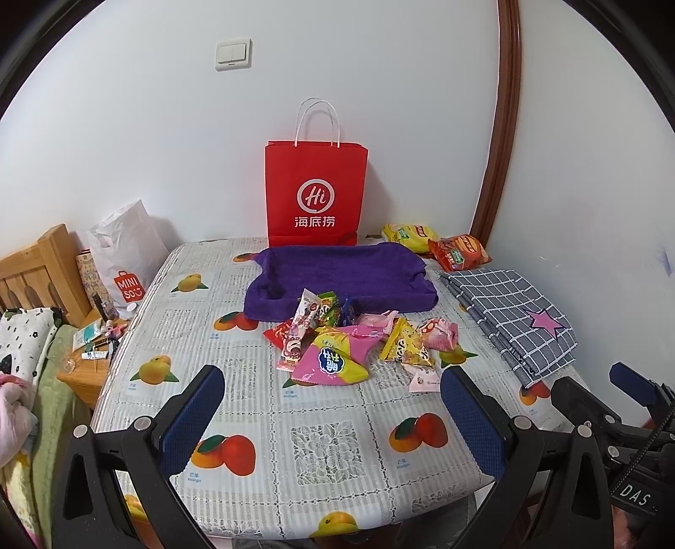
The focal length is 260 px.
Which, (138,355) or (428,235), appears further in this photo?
(428,235)

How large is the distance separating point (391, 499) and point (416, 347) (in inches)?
8.25

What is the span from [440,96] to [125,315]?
111.8cm

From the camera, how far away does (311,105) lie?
1.695 ft

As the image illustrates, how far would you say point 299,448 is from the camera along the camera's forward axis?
26.7cm

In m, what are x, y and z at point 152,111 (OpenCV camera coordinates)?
(-0.467, -0.472, 0.419)

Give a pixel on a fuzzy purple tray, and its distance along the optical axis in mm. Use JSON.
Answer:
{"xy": [341, 275], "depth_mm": 577}

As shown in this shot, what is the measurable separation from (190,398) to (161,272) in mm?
611

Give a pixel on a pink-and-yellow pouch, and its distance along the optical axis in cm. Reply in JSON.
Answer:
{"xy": [331, 359], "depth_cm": 34.3}

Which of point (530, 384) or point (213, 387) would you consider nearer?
point (213, 387)

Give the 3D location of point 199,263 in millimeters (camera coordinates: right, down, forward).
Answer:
(-335, -77, 585)

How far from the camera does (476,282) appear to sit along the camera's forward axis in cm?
55.4

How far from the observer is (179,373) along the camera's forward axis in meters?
0.331

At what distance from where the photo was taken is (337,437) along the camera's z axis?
281 mm

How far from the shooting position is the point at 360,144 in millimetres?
606

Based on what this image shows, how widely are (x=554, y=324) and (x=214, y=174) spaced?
922 millimetres

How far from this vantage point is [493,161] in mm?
646

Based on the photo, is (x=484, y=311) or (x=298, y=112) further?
(x=298, y=112)

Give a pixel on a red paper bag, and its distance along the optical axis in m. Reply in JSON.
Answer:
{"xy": [314, 194], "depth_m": 0.558}

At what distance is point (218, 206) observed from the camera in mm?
641

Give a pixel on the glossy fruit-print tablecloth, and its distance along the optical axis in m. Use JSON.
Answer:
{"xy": [329, 447], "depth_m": 0.269}
